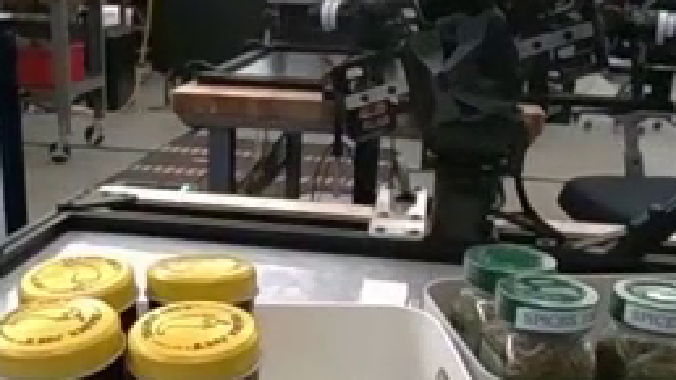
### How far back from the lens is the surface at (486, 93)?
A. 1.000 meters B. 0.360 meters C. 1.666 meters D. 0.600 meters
D

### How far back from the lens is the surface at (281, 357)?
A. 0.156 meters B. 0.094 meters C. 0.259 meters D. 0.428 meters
D

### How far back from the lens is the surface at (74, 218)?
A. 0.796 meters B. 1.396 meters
A

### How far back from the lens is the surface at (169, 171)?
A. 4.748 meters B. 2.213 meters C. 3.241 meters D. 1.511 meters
A

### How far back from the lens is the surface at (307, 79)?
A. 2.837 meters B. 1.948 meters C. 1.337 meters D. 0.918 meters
B

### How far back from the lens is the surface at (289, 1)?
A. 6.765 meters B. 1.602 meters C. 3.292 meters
C

